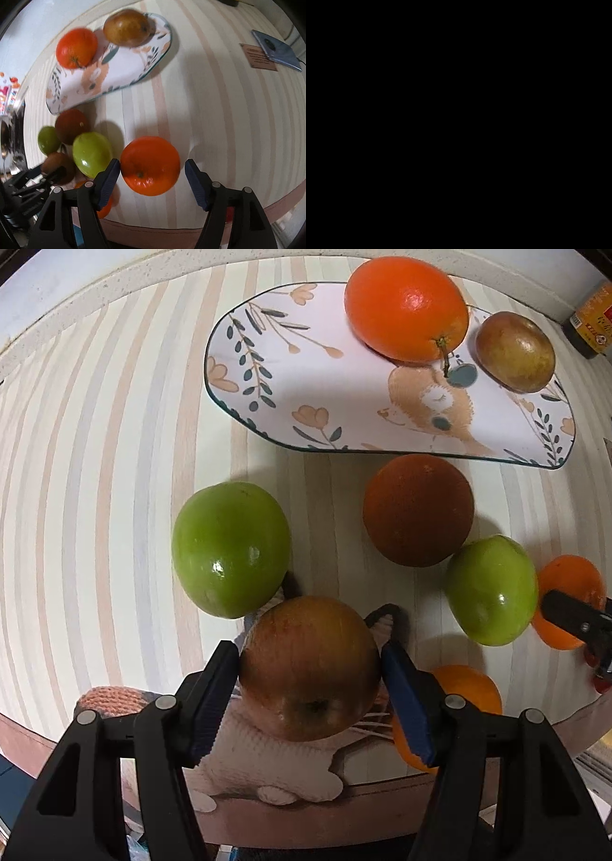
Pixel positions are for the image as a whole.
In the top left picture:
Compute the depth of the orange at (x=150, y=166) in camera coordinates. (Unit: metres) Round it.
0.10

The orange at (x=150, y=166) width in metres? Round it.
0.06

